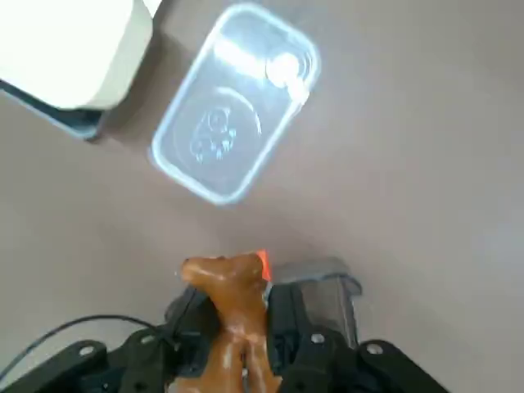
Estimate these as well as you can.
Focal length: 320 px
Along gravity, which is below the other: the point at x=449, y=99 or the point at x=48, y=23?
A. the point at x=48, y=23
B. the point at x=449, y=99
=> B. the point at x=449, y=99
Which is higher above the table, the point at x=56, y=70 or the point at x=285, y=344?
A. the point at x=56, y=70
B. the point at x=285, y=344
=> B. the point at x=285, y=344
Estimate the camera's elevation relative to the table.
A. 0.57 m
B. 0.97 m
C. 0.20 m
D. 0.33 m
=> D. 0.33 m
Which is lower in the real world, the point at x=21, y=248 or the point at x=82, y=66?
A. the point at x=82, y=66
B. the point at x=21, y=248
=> B. the point at x=21, y=248
